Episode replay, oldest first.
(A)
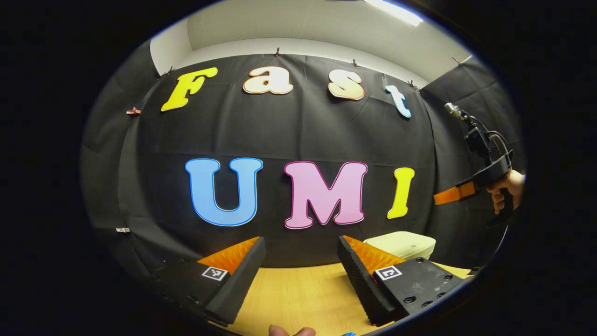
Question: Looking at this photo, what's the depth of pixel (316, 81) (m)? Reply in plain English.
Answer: Roughly 0.601 meters from the viewpoint.

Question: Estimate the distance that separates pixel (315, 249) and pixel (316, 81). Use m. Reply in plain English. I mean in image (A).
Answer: ~0.900 meters

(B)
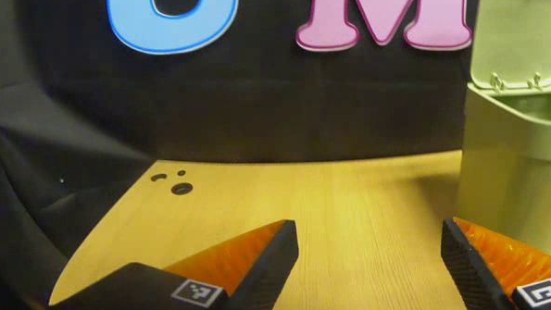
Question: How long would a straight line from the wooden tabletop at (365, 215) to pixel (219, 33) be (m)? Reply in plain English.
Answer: My estimate is 0.459 meters.

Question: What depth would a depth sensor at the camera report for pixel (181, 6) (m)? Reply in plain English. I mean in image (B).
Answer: Roughly 0.466 meters from the viewpoint.

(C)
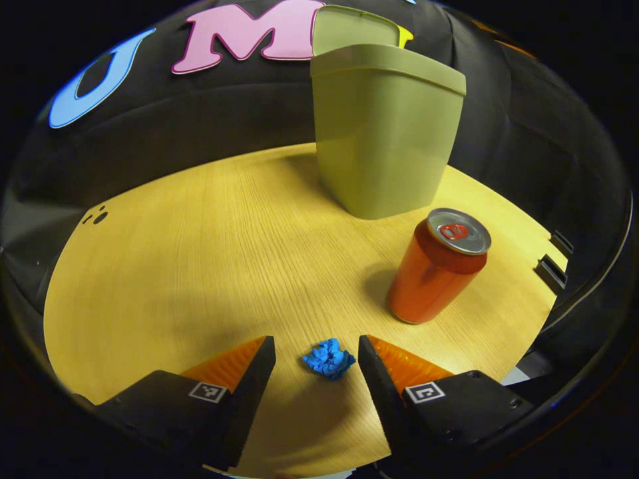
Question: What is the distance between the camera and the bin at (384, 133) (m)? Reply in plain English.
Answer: About 0.211 meters from the camera.

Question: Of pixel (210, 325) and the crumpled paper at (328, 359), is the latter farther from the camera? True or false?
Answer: false

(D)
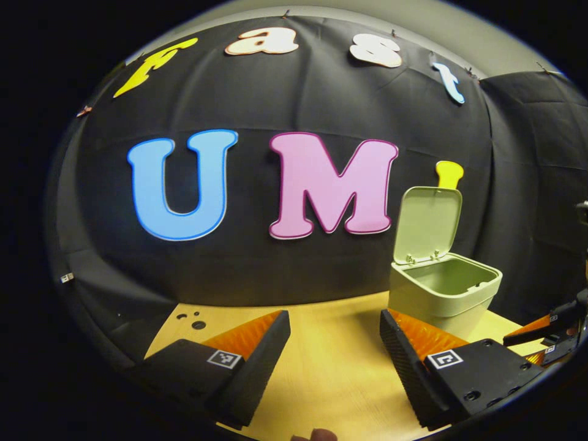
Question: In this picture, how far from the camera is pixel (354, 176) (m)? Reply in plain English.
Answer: Close to 0.491 meters.

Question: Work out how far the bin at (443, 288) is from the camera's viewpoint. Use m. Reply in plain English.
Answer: About 0.379 meters from the camera.

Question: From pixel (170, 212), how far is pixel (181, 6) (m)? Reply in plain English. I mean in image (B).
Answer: approx 0.442 meters

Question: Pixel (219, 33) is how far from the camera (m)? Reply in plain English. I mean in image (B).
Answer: Around 0.491 meters.

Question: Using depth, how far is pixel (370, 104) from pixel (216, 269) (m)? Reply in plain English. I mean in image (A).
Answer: It's about 0.849 meters.

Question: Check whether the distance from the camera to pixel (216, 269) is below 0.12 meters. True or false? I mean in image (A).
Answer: true

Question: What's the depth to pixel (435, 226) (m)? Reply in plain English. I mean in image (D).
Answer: 0.366 meters.

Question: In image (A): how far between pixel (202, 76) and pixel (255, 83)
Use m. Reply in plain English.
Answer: Just about 0.347 meters.

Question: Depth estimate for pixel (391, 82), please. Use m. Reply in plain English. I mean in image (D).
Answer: I'd say 0.416 meters.

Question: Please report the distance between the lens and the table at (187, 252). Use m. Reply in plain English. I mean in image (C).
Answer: The table at (187, 252) sits about 0.249 meters away.

